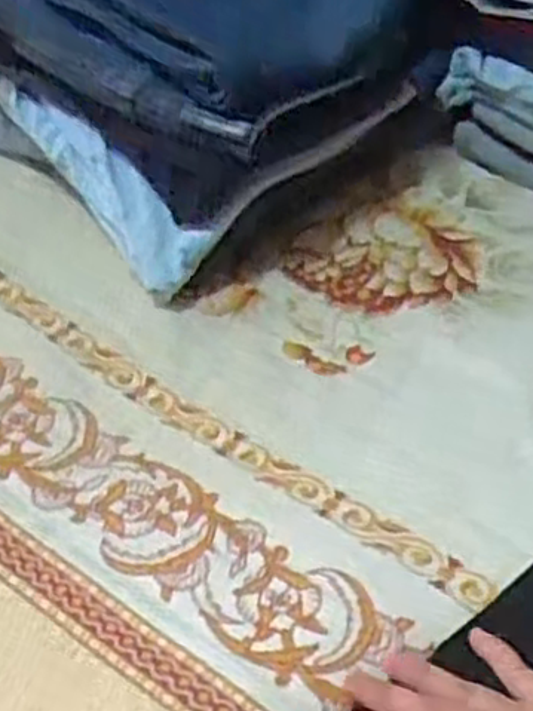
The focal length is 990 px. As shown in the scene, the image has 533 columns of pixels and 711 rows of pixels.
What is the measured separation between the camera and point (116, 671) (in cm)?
48.3

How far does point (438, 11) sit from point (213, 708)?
57.2cm

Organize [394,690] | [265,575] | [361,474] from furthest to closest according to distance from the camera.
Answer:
[361,474] > [265,575] > [394,690]

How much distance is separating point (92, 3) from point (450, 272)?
1.062ft

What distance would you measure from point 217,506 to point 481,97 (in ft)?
1.528

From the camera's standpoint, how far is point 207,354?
2.197 ft

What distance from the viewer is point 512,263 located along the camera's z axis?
0.769 metres

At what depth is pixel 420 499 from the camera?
0.575 m

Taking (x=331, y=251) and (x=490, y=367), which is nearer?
(x=490, y=367)

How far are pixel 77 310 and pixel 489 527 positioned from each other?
318 mm

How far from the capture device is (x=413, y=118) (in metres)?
0.857

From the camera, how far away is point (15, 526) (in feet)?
1.797

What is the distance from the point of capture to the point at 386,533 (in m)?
0.557

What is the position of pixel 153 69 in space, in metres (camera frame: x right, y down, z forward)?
(-0.077, -0.195, 0.679)

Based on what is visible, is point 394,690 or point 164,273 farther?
point 164,273

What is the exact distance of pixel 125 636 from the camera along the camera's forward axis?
0.496m

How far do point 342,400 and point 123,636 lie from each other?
0.227 metres

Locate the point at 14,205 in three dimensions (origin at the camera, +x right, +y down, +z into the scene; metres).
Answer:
(-0.198, -0.118, 0.781)

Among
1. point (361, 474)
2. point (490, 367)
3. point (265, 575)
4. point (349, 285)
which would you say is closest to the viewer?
point (265, 575)

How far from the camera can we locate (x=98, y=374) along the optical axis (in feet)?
2.132

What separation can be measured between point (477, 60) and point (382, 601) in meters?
0.493

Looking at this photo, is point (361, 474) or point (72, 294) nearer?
point (361, 474)

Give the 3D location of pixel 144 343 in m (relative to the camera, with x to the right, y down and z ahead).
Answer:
(-0.083, -0.008, 0.675)
